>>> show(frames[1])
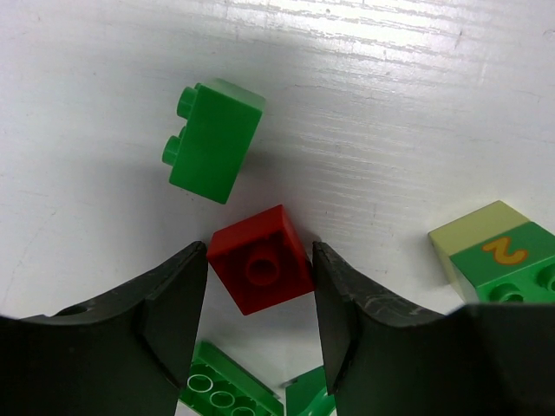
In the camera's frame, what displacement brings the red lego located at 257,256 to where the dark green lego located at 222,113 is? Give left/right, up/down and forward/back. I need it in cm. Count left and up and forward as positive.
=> [+0.9, +4.5, -3.1]
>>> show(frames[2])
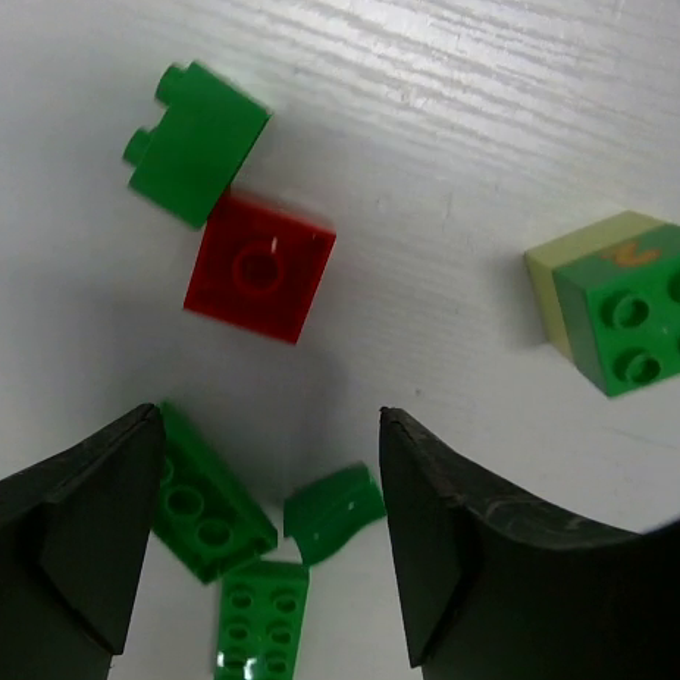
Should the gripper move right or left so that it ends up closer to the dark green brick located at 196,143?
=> left
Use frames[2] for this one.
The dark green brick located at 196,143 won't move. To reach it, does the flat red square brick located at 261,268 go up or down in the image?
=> up
